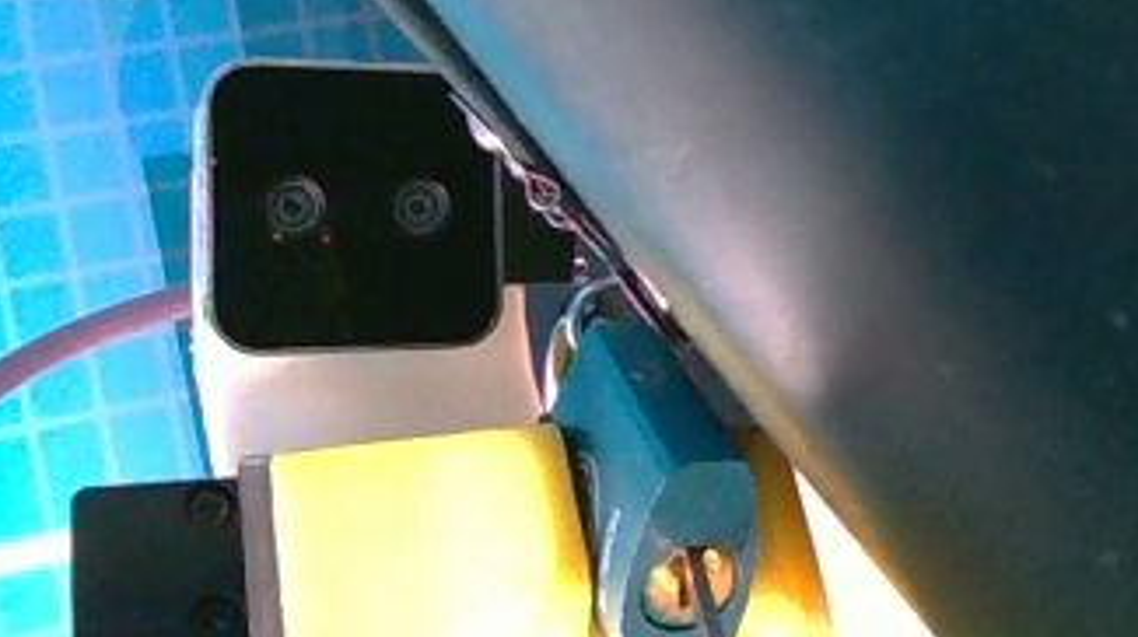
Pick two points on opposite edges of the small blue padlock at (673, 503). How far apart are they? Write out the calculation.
True span ≈ 1.5 cm
Opposite edges: (591, 521), (755, 486)
Span in the image = √((755 − 591)² + (521 − 486)²) = 168 px
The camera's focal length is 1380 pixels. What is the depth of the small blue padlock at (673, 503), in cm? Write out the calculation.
Depth = focal length × true span / span in the image = 1380 × 1.5 / 168 = 12.3 cm
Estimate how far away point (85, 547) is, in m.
0.173
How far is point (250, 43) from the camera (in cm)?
74.3
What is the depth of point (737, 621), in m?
0.122
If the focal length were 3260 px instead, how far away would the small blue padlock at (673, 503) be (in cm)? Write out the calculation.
Depth = focal length × true span / span in the image = 3260 × 1.5 / 168 = 29.1 cm
